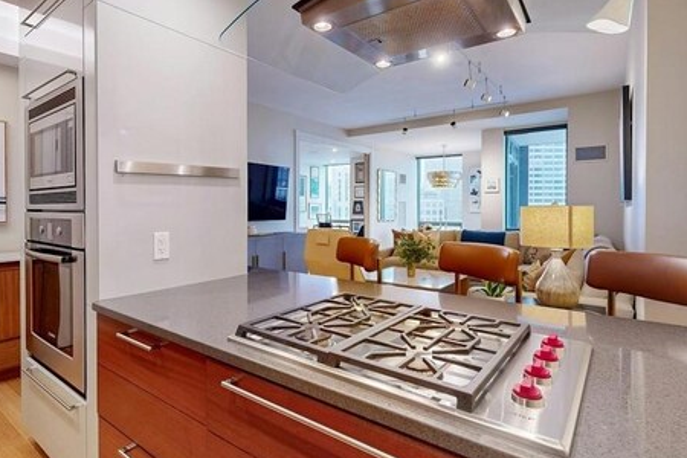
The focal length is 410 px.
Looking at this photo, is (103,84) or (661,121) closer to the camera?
(103,84)

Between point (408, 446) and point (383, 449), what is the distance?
5cm

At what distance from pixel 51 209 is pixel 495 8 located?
1.94 m

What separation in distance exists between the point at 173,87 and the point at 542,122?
6.26 m

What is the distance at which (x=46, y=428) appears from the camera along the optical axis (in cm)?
193

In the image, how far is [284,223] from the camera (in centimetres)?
588

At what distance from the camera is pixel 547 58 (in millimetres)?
3916

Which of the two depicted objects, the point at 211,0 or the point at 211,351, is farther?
the point at 211,0

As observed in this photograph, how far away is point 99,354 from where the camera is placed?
1.55 metres

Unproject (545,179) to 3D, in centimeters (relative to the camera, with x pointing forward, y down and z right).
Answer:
(692, -85, 339)

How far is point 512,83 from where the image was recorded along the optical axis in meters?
4.71

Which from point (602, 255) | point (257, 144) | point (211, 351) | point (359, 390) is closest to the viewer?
point (359, 390)

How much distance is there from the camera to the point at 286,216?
5.88 metres

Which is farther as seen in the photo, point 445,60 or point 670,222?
point 445,60

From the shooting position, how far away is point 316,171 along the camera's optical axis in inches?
435

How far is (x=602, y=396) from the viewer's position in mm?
801

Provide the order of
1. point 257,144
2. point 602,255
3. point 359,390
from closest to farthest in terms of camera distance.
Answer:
1. point 359,390
2. point 602,255
3. point 257,144

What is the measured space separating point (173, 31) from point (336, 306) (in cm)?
135

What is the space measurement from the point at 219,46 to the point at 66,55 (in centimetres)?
63

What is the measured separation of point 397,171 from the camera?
9498 millimetres

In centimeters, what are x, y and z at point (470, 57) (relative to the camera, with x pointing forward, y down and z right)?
(378, -162, 119)

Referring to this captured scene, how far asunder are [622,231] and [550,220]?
13.9ft

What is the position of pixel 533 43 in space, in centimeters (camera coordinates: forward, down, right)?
(349, -161, 164)
